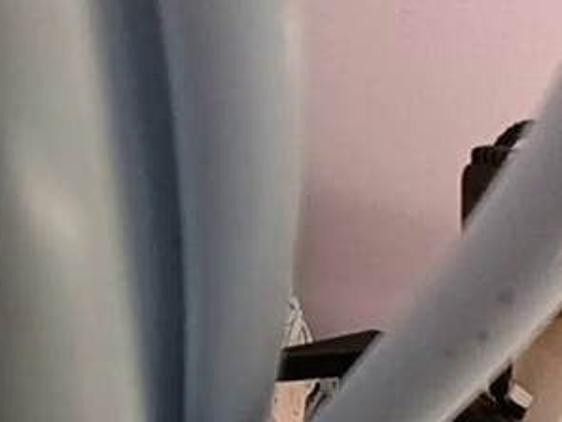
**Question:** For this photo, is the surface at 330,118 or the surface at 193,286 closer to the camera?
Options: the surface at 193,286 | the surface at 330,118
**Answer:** the surface at 193,286

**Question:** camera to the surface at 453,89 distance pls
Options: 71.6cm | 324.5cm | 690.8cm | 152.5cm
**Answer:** 71.6cm

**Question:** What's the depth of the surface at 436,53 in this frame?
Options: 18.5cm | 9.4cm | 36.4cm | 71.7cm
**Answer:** 71.7cm

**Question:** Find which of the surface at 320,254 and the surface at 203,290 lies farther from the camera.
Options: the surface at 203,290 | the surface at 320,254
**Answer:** the surface at 320,254

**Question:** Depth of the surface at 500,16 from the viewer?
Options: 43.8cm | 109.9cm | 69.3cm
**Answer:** 69.3cm

